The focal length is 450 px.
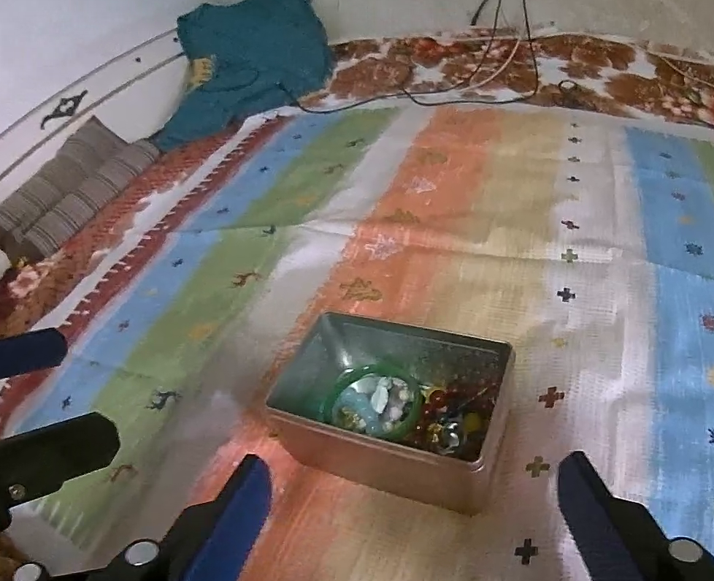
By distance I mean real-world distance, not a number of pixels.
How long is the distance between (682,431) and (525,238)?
251mm

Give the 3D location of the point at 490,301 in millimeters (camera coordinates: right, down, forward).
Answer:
(118, 9, 390)

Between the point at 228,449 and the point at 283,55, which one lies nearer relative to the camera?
the point at 228,449

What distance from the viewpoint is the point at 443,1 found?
3.101 ft

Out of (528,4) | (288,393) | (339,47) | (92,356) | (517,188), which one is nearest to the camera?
(288,393)

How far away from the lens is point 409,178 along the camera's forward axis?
57.5 cm

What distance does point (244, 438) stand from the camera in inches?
12.59

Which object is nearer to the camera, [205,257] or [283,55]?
[205,257]

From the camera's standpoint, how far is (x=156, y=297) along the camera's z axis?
1.667 feet

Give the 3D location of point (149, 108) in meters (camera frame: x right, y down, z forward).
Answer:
(-0.564, -0.494, 1.043)

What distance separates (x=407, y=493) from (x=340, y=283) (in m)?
0.230

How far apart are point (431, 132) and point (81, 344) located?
57.4 cm

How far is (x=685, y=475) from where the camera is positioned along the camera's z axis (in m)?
0.222

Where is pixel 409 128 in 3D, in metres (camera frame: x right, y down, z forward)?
(0.078, -0.263, 0.693)

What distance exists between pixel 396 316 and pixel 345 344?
7.7 centimetres

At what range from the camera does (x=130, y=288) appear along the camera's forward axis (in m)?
0.538

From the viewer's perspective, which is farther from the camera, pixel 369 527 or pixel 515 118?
pixel 515 118

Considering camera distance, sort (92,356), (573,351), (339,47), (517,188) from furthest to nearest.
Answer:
(339,47) > (517,188) > (92,356) > (573,351)

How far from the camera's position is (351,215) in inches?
21.08

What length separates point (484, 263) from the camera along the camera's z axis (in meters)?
0.424

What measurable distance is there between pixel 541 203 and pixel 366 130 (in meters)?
0.357

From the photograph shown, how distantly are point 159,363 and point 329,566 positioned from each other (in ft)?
0.882

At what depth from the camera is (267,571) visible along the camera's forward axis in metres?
0.243
